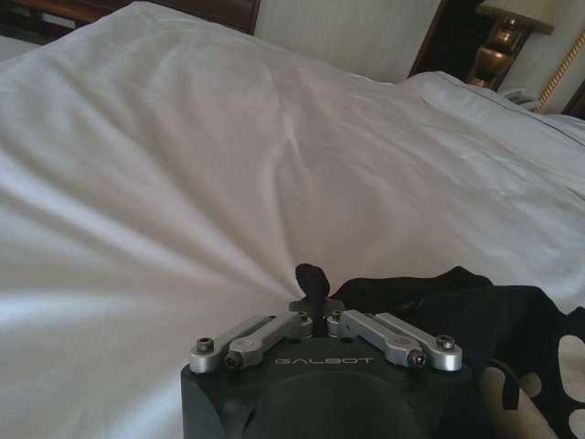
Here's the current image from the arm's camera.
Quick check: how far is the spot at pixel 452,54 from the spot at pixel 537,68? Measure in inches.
45.7 in
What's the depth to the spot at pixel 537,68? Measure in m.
2.120 m
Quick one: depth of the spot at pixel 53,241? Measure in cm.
23.0 cm
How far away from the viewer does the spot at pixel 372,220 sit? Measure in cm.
38.1 cm
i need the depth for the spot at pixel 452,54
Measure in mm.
3133 mm
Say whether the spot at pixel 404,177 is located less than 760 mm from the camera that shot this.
yes
